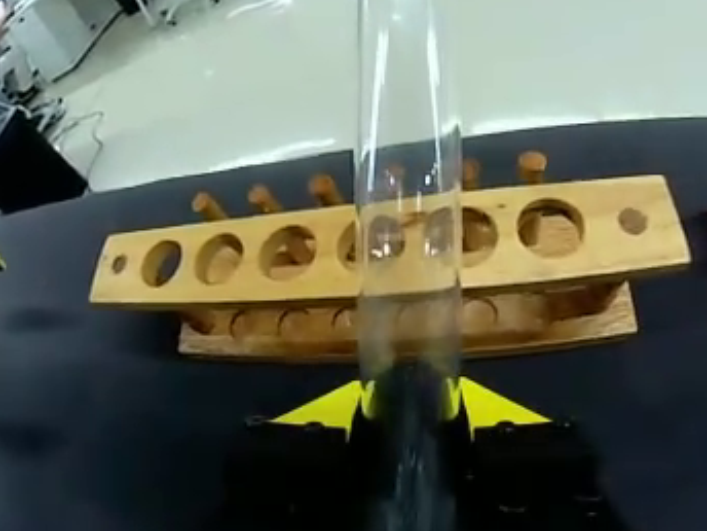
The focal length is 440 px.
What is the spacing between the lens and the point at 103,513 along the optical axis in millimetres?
208

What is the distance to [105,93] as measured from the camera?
221.8cm

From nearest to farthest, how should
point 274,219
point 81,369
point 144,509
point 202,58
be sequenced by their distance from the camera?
point 274,219 → point 144,509 → point 81,369 → point 202,58

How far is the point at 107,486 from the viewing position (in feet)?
0.707

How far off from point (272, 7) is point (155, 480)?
2469 millimetres

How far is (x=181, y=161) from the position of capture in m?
1.624

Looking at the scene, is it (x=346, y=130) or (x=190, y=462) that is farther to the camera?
(x=346, y=130)

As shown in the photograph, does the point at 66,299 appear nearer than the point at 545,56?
Yes

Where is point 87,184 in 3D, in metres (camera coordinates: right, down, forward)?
(-1.284, -0.345, 1.766)

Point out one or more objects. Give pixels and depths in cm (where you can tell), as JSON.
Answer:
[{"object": "pale wooden rack", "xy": [286, 256], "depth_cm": 16.4}, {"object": "clear glass test tube", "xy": [407, 221]}]

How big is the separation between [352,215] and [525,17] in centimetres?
187.1

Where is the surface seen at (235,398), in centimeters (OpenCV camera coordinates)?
(-6.5, 7.1, 22.1)

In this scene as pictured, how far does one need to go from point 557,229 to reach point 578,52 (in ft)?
5.433

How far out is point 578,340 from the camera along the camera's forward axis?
175mm

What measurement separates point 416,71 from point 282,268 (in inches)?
3.58

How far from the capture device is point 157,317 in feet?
0.856

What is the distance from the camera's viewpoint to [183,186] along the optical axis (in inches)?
12.19

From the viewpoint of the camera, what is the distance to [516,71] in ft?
4.565
